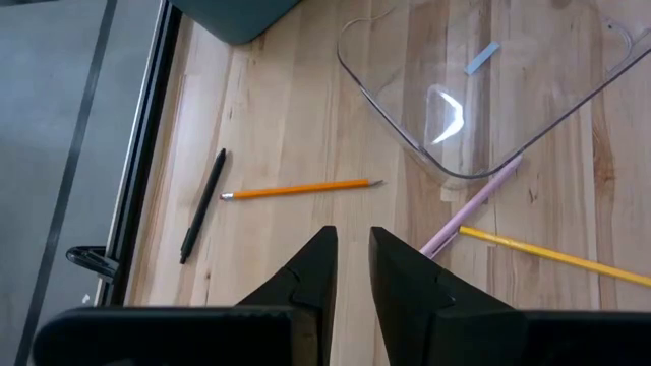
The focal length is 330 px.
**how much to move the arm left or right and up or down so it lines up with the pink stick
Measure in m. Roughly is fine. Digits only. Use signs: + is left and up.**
-0.10, -0.11

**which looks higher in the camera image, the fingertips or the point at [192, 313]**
the fingertips

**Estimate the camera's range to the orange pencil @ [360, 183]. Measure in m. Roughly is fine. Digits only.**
0.35

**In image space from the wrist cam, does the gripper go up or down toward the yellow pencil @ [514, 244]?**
down

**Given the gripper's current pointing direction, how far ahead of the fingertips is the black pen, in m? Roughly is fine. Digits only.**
0.25

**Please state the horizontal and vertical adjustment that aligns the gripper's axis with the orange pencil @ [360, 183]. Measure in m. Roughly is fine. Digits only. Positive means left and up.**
-0.02, -0.06

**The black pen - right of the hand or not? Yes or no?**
no

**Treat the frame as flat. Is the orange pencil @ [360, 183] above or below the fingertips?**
above

